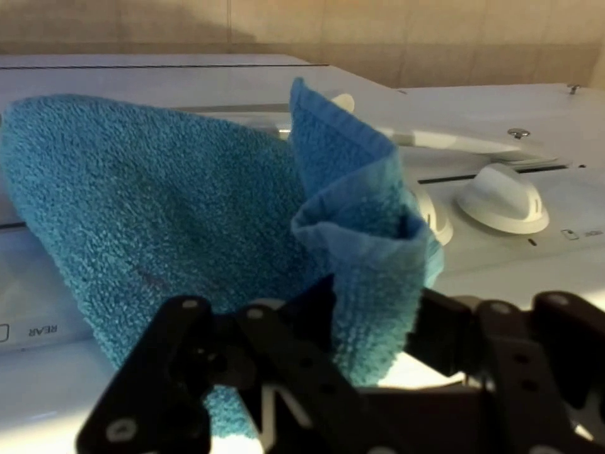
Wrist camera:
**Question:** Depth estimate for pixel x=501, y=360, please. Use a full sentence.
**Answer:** Along the camera's viewing axis, pixel x=501, y=360 is 95 millimetres out.

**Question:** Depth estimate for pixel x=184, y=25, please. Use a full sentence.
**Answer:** Along the camera's viewing axis, pixel x=184, y=25 is 983 millimetres out.

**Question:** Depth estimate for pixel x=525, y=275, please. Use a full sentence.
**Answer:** Along the camera's viewing axis, pixel x=525, y=275 is 270 millimetres out.

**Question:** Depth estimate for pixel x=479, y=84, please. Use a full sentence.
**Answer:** Along the camera's viewing axis, pixel x=479, y=84 is 1319 millimetres out.

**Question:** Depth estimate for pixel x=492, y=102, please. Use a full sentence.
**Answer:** Along the camera's viewing axis, pixel x=492, y=102 is 975 millimetres out.

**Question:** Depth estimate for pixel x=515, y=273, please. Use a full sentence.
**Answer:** Along the camera's viewing axis, pixel x=515, y=273 is 270 millimetres out.

